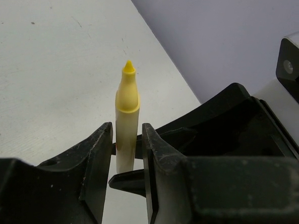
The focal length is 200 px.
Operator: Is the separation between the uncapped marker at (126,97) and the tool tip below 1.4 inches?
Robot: No.
